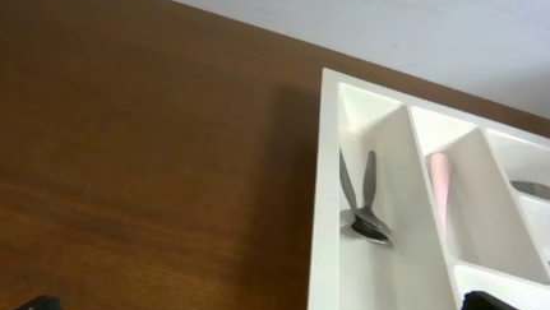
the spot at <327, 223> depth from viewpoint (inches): 10.4
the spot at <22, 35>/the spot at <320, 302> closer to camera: spot at <320, 302>
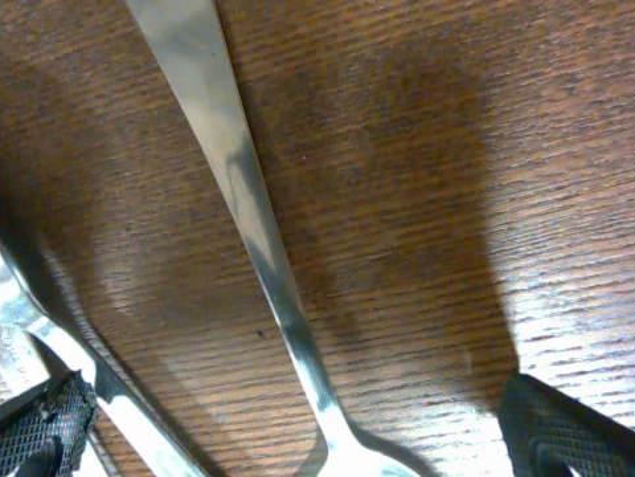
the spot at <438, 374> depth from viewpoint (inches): 3.9
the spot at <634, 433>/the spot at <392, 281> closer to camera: spot at <634, 433>
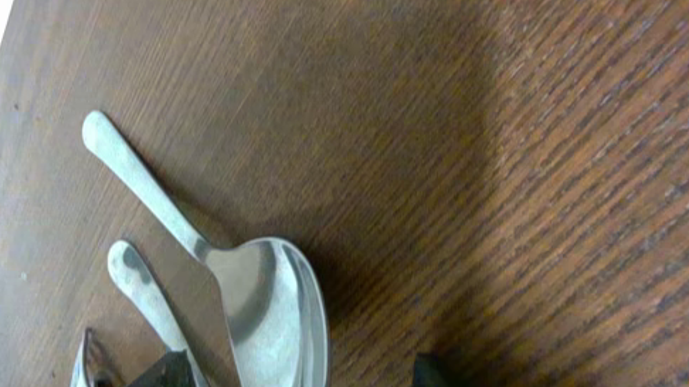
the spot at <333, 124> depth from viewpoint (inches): 4.8
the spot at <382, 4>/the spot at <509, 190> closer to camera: spot at <509, 190>
